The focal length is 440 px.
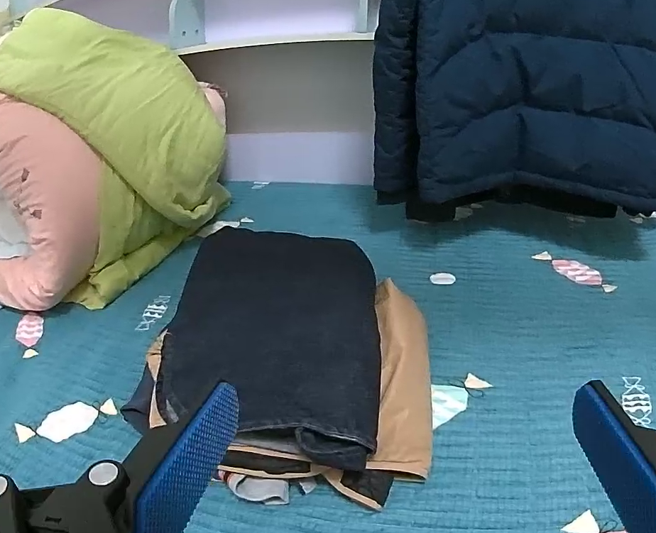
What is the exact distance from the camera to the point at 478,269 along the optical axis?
754 millimetres

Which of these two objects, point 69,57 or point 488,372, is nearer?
point 488,372

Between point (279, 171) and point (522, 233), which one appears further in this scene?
point (279, 171)

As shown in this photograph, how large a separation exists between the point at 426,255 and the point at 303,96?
0.54m

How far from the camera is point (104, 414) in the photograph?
0.53 m

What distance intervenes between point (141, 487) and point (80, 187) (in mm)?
742

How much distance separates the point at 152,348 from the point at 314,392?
0.27 meters

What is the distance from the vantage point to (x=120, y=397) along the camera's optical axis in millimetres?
560

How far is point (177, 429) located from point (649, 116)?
29.58 inches

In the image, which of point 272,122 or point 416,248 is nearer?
point 416,248

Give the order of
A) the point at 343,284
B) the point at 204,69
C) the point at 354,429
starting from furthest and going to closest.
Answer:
the point at 204,69
the point at 343,284
the point at 354,429

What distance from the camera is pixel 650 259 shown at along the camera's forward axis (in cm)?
71.2

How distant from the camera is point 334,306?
49.9cm

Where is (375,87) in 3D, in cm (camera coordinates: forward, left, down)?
(69.1, -7.3, -30.1)

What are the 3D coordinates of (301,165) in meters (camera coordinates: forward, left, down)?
(1.152, 0.076, -0.268)

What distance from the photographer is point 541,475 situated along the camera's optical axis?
0.40m

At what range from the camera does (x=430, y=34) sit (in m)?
0.57

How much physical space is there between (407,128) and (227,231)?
33.8cm

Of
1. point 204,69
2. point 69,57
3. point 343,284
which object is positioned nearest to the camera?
point 343,284

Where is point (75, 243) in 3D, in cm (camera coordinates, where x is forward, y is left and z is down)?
(68.0, 45.2, -3.9)

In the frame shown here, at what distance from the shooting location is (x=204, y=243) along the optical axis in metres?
0.61

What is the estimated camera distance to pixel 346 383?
0.42 meters

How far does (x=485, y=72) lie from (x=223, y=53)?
0.73 meters
